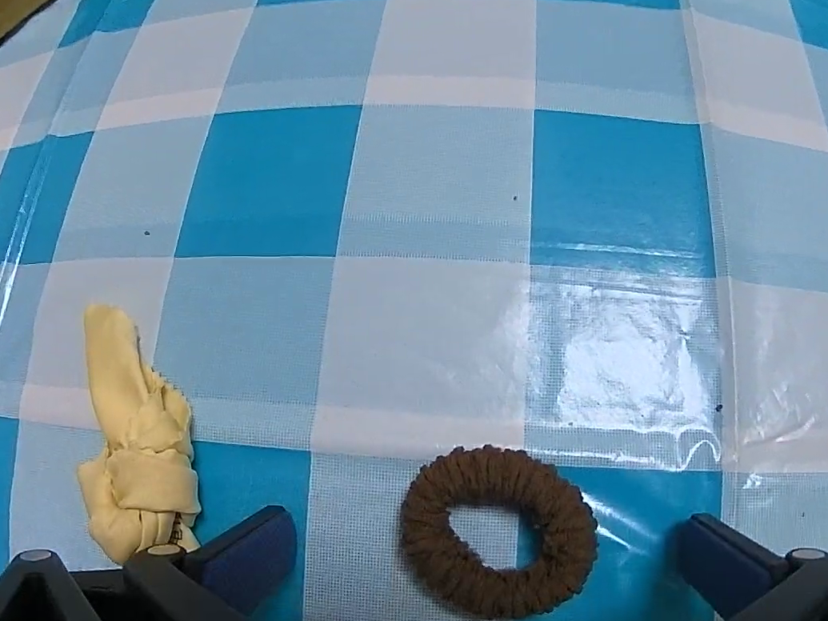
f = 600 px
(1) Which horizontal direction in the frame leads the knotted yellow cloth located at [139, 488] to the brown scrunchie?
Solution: right
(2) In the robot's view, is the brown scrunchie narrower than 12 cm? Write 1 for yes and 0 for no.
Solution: 1
